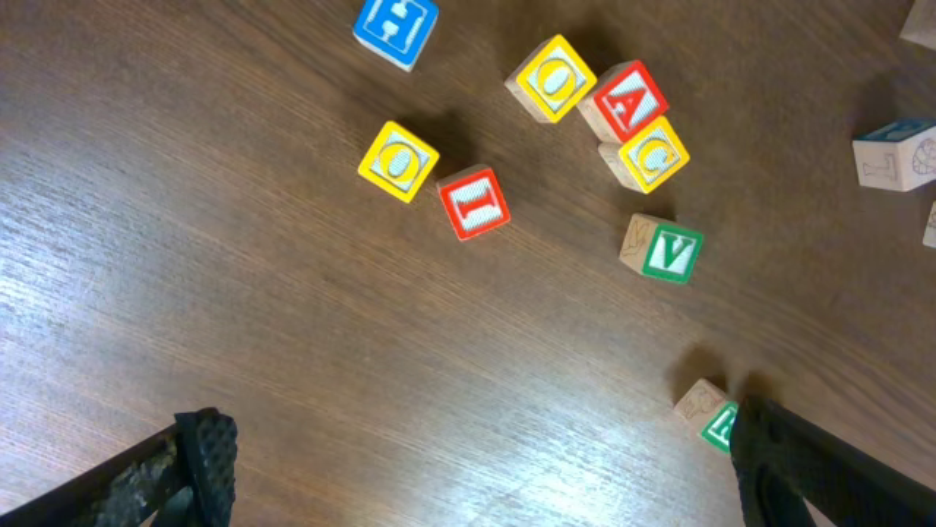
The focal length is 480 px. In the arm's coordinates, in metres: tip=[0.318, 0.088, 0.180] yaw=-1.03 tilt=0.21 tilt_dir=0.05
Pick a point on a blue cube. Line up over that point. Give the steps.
Blue cube: at (395, 24)
Going straight down, the gripper lands at: (435, 235)
Gap right in the image: about -0.018 m
Gap up in the image: about 0.106 m
Image right, in the arm's axes = (cos(yaw), sin(yaw)) = (cos(-1.03), sin(-1.03)) = (0.515, -0.857)
Image up, in the arm's axes = (-sin(yaw), cos(yaw)) = (0.857, 0.515)
Move = gap right * image right + gap up * image up = -0.018 * (0.515, -0.857) + 0.106 * (0.857, 0.515) = (0.082, 0.070) m
Target = tip + move = (0.318, 0.088) + (0.082, 0.070) = (0.400, 0.158) m
Length of the move = sqrt(0.082^2 + 0.070^2) = 0.108 m
Already lined up (within 0.02 m)? 0.108 >= 0.02, so no
